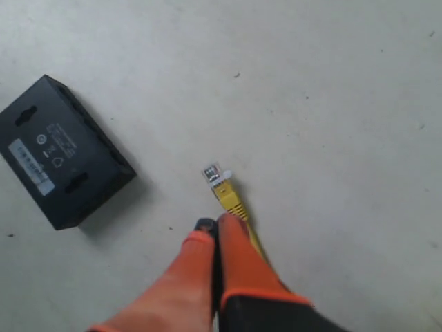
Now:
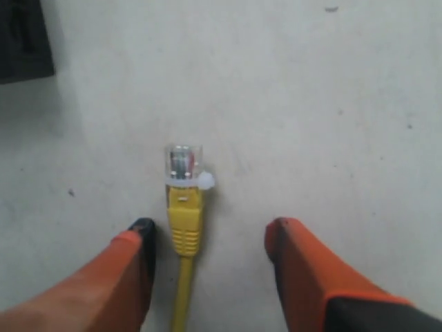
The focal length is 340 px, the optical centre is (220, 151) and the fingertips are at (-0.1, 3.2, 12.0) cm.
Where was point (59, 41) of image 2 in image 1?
[131, 158]
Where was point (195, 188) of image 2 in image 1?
[225, 180]
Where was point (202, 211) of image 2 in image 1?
[237, 194]
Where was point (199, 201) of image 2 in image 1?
[231, 187]
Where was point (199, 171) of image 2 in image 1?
[222, 171]
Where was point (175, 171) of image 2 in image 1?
[210, 178]
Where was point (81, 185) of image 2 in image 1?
[173, 221]
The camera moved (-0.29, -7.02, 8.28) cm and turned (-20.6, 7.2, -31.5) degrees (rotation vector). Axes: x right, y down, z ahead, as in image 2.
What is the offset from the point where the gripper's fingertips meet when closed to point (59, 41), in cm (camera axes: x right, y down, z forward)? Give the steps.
Match in image 1: (131, 158)
Lens distortion: small
Without the rotation = (131, 158) rotated by (20.6, -7.2, 31.5) degrees = (122, -34)
Parallax in y = -34 - 41 = -75 px
Pixels from centre = -34 - 151 = -185 px
Depth = (focal length × move down - pixels from centre × move ahead) / parallax = (340 × (-7.02) - (-185) × 8.28) / (-75) = (-2386.8 - (-1531.8)) / (-75) = -855 / (-75) = 11.4 cm
Right of the camera = (x - centre x) × depth / focal length = (59 - 220) × 11.4 / 340 = -5.4 cm
Down from the camera = (y - centre y) × depth / focal length = (41 - 151) × 11.4 / 340 = -3.7 cm
Offset = (right, down, depth) - fingertips = (-5.4, -3.7, 11.4) - (-0.1, 3.2, 12.0) = (-5.3, -6.9, -0.6) cm
Between the fingers? no
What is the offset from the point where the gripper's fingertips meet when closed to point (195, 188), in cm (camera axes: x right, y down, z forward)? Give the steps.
Match in image 1: (225, 180)
Lens distortion: small
Without the rotation = (225, 180) rotated by (20.6, -7.2, 31.5) degrees = (201, 48)
Parallax in y = 48 - 188 = -140 px
Pixels from centre = 48 - 151 = -103 px
Depth = (focal length × move down - pixels from centre × move ahead) / parallax = (340 × (-7.02) - (-103) × 8.28) / (-140) = (-2386.8 - (-852.84)) / (-140) = -1533.96 / (-140) = 11.0 cm
Right of the camera = (x - centre x) × depth / focal length = (195 - 220) × 11.0 / 340 = -0.8 cm
Down from the camera = (y - centre y) × depth / focal length = (188 - 151) × 11.0 / 340 = 1.2 cm
Offset = (right, down, depth) - fingertips = (-0.8, 1.2, 11.0) - (-0.1, 3.2, 12.0) = (-0.7, -2.0, -1.0) cm
Between the fingers? no
